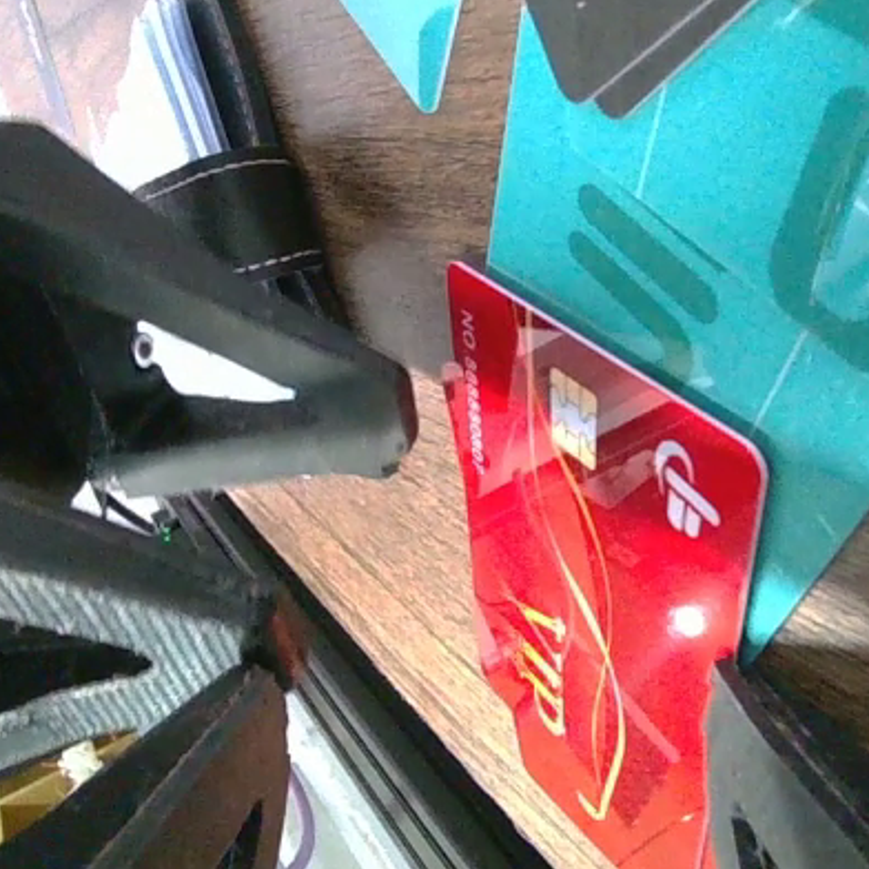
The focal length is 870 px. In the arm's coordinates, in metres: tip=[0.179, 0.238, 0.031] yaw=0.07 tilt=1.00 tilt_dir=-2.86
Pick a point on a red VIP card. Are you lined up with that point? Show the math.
Red VIP card: at (615, 497)
Spot straight below the gripper: (647, 631)
Offset right in the image ≈ -0.007 m
Offset up in the image ≈ 0.017 m
Image right, in the arm's axes = (cos(yaw), sin(yaw)) = (cos(0.07), sin(0.07)) = (0.998, 0.070)
Image up, in the arm's axes = (-sin(yaw), cos(yaw)) = (-0.070, 0.998)
Move = offset right × image right + offset up × image up = -0.007 × (0.998, 0.070) + 0.017 × (-0.070, 0.998) = (-0.008, 0.016) m
Goal = tip + move = (0.179, 0.238) + (-0.008, 0.016) = (0.171, 0.254) m
Distance to move = √((-0.008)² + 0.016²) = 0.018 m
Lined up (within 0.02 m)? 0.018 < 0.02, so yes
